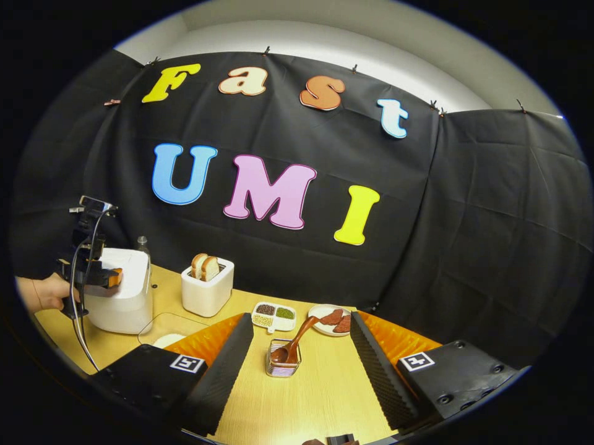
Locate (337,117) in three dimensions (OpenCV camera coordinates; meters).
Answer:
(0.187, -0.565, 0.796)

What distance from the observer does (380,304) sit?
958mm

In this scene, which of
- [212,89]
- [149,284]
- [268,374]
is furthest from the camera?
[212,89]

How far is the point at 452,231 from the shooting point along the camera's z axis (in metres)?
0.692

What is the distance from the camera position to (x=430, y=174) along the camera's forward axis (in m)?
0.883

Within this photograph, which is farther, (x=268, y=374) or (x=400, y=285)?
(x=400, y=285)

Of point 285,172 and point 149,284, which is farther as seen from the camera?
point 285,172

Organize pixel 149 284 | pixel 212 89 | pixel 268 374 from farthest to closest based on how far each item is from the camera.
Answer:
1. pixel 212 89
2. pixel 149 284
3. pixel 268 374

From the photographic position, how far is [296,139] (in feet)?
2.607

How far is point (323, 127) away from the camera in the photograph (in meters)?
0.801

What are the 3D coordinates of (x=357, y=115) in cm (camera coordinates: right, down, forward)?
(29.2, -59.4, 79.7)

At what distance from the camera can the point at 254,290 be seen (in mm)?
891

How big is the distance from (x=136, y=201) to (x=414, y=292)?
1480 mm

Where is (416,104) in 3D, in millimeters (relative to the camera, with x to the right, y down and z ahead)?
(705, -806, 813)

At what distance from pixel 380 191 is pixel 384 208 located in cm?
9.6

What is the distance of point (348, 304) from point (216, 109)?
51.49 inches

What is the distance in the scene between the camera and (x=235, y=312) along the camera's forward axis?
0.625m

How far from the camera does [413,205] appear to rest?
2.919ft

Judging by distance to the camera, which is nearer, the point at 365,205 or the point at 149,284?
the point at 149,284

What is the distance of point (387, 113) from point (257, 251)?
3.385ft

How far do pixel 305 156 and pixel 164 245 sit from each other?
0.840m

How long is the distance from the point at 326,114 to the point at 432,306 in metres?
1.114

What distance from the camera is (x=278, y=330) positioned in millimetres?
568
